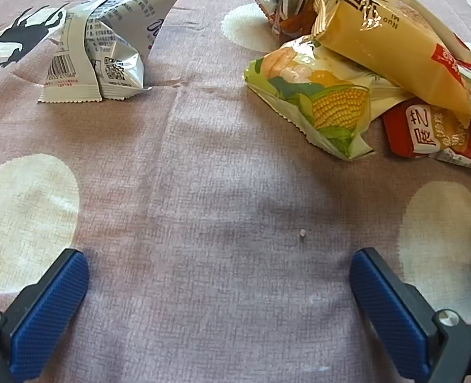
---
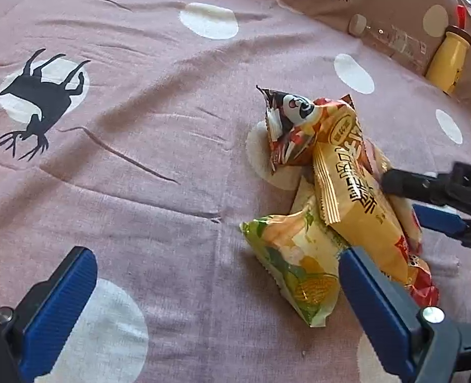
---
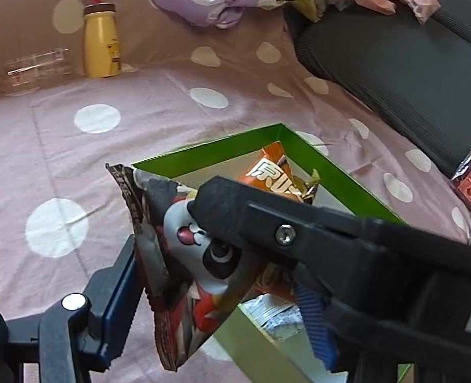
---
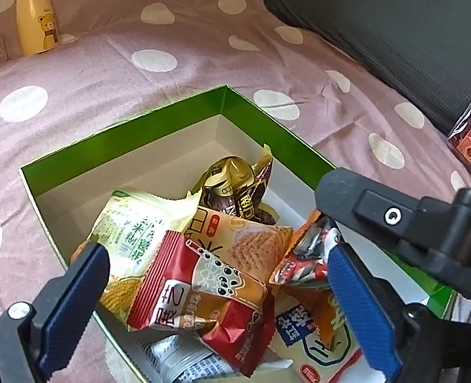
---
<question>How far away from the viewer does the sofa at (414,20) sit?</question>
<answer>50.5 centimetres.</answer>
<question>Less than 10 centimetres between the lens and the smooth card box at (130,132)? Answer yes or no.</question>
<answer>No.</answer>
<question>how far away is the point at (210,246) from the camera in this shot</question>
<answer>19.9 centimetres.</answer>
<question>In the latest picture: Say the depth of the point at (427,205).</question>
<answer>7.6 centimetres.</answer>
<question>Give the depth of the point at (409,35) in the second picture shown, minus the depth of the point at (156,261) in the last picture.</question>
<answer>29.7 centimetres.</answer>
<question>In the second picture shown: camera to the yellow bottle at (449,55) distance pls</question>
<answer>46.3 centimetres.</answer>
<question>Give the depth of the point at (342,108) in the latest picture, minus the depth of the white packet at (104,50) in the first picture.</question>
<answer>33.7 centimetres.</answer>
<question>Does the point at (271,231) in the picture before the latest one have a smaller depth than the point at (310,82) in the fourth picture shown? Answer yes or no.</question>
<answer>Yes.</answer>
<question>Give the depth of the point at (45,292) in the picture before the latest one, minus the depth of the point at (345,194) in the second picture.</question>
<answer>4.6 centimetres.</answer>
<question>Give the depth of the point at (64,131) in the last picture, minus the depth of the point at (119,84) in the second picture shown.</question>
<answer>7.7 centimetres.</answer>
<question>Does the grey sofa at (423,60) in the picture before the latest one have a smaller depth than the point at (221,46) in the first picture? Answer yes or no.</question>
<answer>No.</answer>
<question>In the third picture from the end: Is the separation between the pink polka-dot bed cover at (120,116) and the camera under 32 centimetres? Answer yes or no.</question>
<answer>Yes.</answer>
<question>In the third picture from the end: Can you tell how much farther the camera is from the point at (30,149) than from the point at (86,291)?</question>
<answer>6.4 centimetres.</answer>
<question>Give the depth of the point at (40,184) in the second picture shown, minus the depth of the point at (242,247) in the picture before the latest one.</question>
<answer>7.0 centimetres.</answer>
